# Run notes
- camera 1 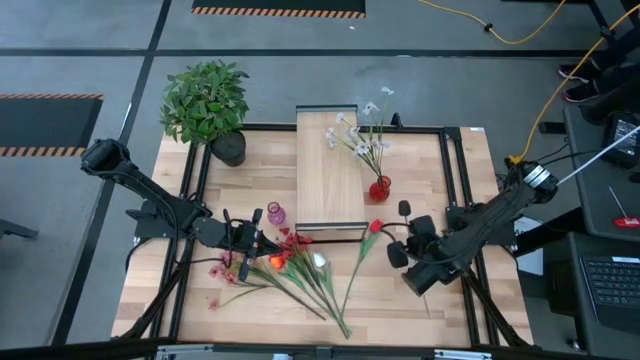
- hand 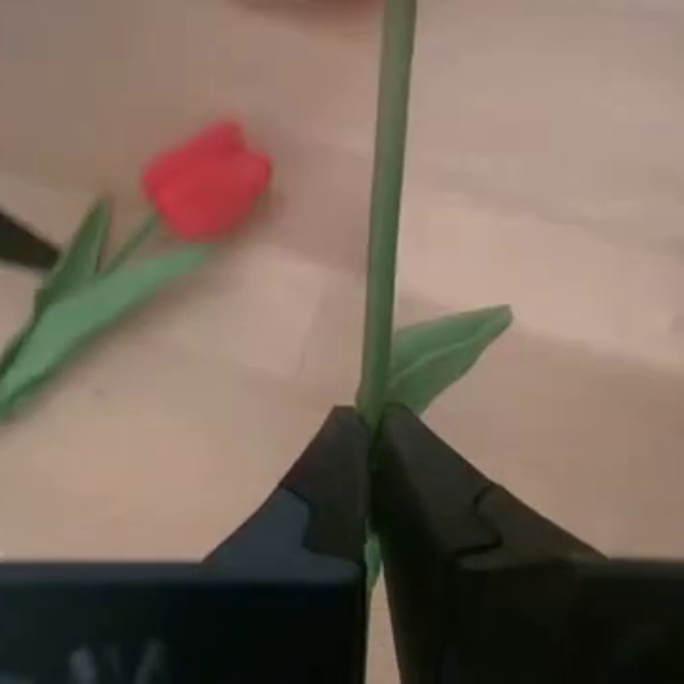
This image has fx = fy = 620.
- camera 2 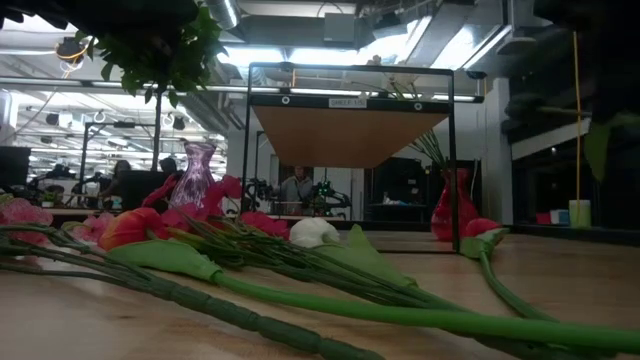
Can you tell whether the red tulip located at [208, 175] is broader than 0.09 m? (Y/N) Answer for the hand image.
N
